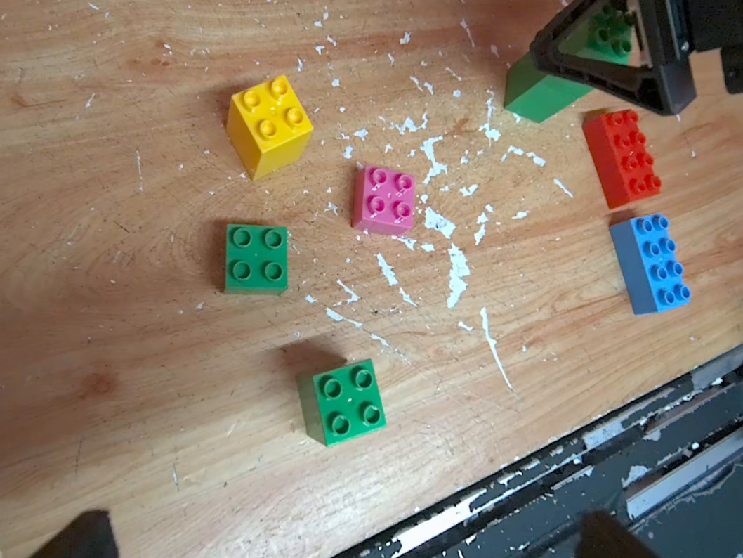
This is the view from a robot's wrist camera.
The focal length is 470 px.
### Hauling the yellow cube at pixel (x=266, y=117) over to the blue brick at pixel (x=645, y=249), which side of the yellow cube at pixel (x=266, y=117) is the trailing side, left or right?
left

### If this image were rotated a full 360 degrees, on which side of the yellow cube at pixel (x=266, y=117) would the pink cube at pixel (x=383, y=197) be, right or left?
right

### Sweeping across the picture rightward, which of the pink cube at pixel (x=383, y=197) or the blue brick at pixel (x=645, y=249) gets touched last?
the blue brick

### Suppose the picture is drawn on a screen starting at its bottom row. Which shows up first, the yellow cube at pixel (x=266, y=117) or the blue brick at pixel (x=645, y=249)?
the blue brick

